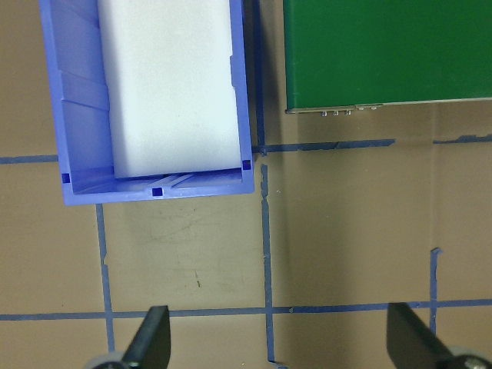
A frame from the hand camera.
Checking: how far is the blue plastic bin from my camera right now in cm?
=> I'd estimate 40.3 centimetres.
